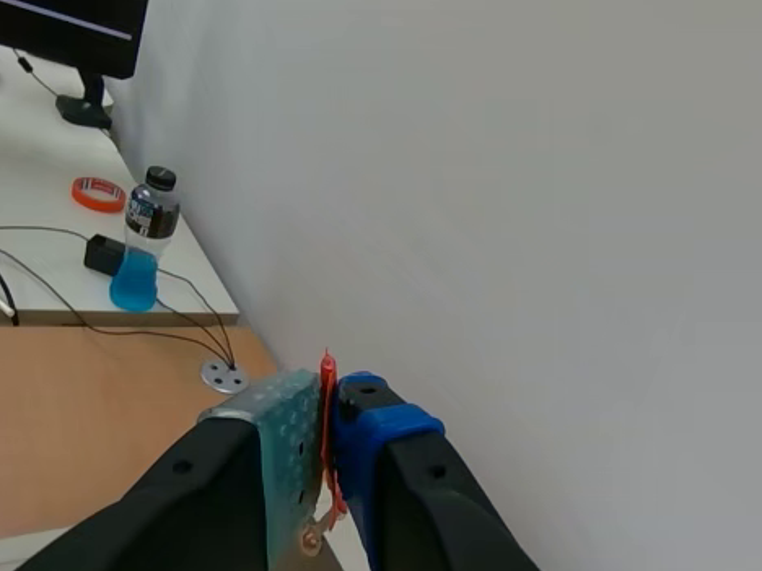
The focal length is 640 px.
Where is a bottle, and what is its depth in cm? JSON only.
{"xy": [150, 215], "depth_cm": 88.9}
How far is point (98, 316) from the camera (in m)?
0.946
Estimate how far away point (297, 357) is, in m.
1.006
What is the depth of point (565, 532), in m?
0.659
